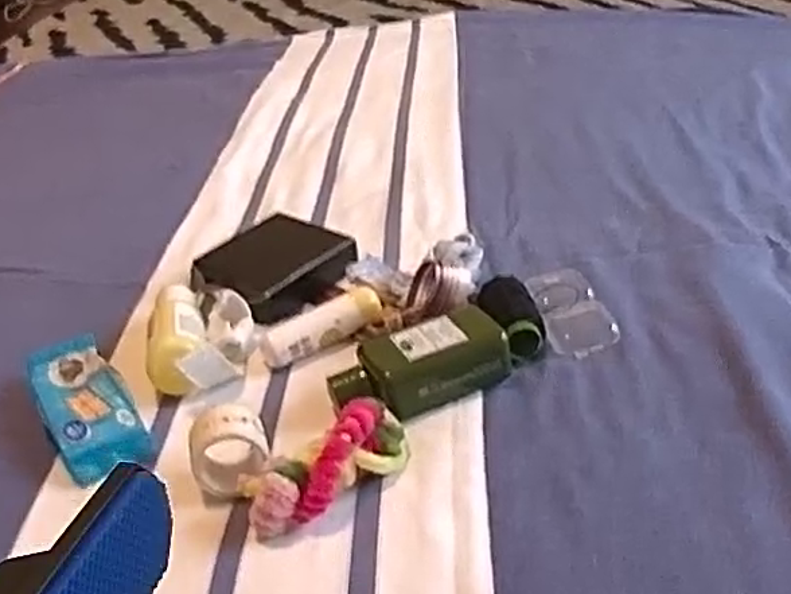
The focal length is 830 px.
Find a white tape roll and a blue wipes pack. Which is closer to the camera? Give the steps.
White tape roll: at (226, 442), depth ≈ 31.8 cm
Blue wipes pack: at (84, 406), depth ≈ 35.3 cm
Compare the depths: 31.8 < 35.3
Closer: white tape roll
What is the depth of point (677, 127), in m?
0.672
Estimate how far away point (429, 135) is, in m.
0.665
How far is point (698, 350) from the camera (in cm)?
39.5
